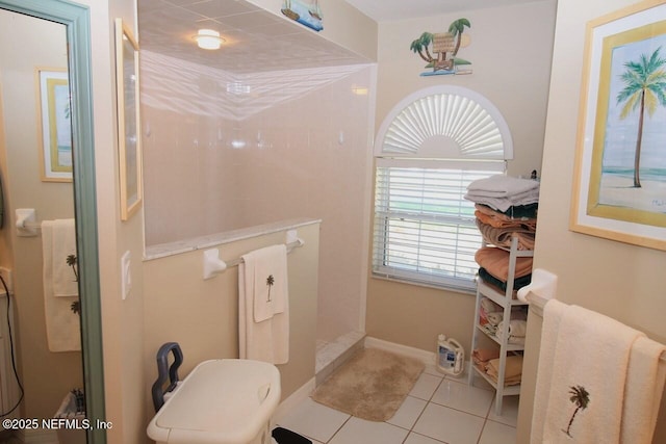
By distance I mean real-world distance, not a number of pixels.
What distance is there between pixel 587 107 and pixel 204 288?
155 centimetres

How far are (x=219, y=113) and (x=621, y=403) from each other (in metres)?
3.28

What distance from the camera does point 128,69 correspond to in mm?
1263

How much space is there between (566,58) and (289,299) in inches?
67.0

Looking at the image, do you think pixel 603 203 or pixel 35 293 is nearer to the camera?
pixel 35 293

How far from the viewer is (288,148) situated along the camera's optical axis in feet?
11.4

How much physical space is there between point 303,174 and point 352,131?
0.55 m

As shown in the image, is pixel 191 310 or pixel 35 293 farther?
pixel 191 310

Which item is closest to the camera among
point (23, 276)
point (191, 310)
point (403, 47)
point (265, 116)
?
point (23, 276)

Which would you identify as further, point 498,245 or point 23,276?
point 498,245

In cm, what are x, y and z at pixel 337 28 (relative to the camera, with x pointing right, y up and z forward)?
(3, 120, 255)

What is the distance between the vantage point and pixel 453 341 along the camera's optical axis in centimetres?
288

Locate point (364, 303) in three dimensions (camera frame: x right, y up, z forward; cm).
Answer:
(25, -65, 331)

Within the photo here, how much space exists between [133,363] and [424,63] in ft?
8.28

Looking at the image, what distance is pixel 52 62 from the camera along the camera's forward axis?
95 centimetres

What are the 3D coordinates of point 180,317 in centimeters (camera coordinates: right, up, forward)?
(-61, -38, 166)

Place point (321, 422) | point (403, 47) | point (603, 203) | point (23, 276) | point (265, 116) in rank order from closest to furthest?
point (23, 276) < point (603, 203) < point (321, 422) < point (403, 47) < point (265, 116)

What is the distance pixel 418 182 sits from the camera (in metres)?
3.00

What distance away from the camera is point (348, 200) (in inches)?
128

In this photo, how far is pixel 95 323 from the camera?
1.11 m

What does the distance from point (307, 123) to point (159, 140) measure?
1.13 meters

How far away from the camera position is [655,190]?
3.59 feet

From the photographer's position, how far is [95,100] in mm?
1035
